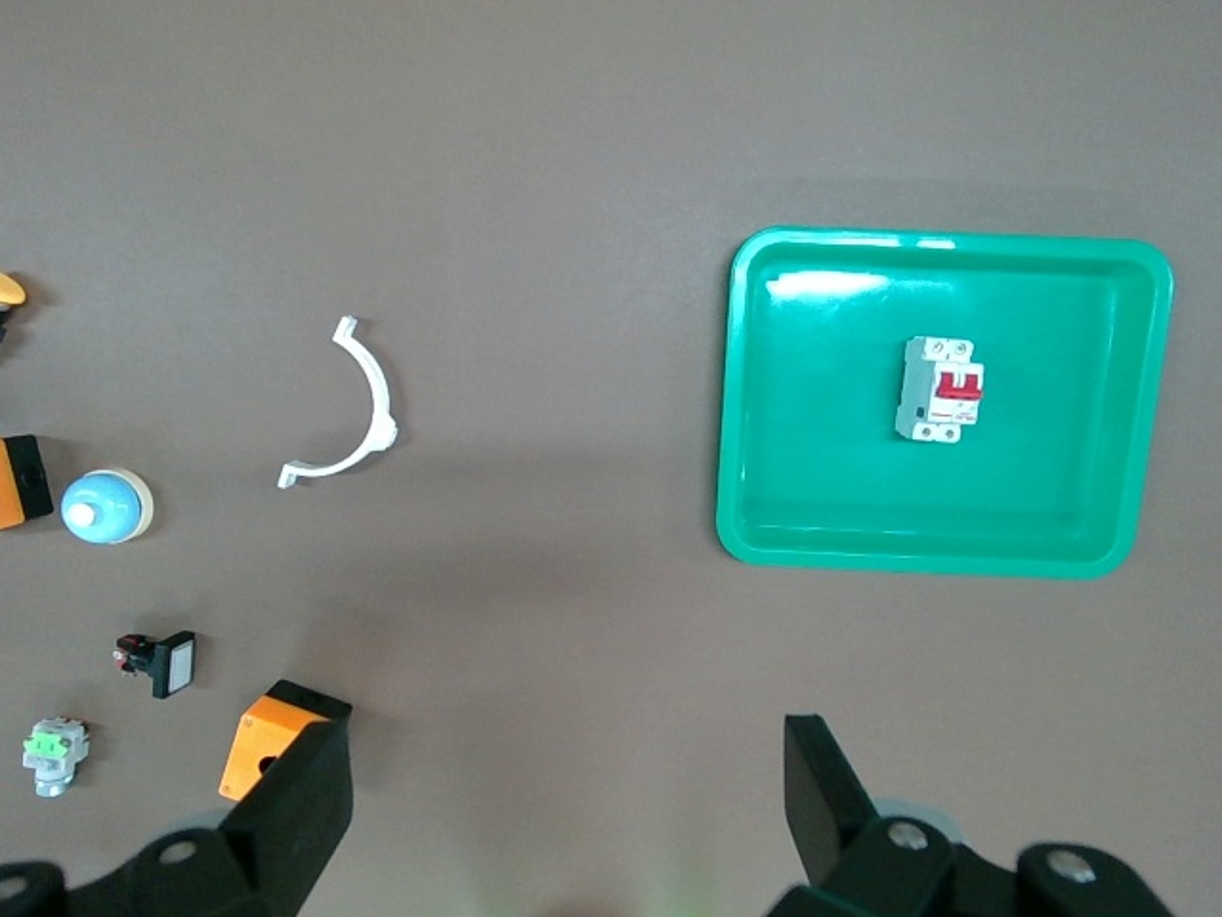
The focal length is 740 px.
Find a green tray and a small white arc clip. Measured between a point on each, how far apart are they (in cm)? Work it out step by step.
Green tray: pixel (1033, 495), depth ~ 60.6 cm
Small white arc clip: pixel (379, 438), depth ~ 60.3 cm
Gap across the image ~ 54.1 cm
Depth gap = 60.6 - 60.3 = 0.3 cm
Distance = sqrt(gap across the image**2 + depth gap**2) = sqrt(54.1**2 + 0.3**2) = 54.1 cm
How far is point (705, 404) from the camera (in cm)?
60.5
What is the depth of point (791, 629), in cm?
63.4
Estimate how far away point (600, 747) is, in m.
0.66
